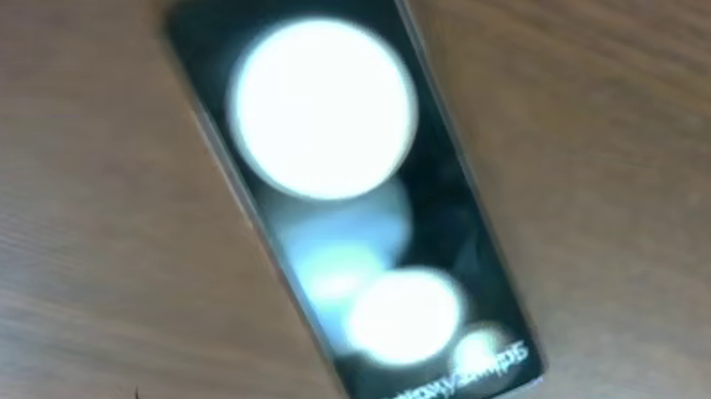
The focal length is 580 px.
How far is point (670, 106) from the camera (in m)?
0.203
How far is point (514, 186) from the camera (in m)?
0.205
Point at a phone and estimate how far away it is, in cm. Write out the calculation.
Location: (294, 43)
Edge pixels: (258, 231), (457, 146)
Size in the image = √((457 − 258)² + (231 − 146)²) = 216 px
True size ≈ 7.3 cm
Distance from the camera = focal length × true size ÷ size in the image = 580 × 7.3 ÷ 216 = 19.6 cm
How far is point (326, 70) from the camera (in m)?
0.187
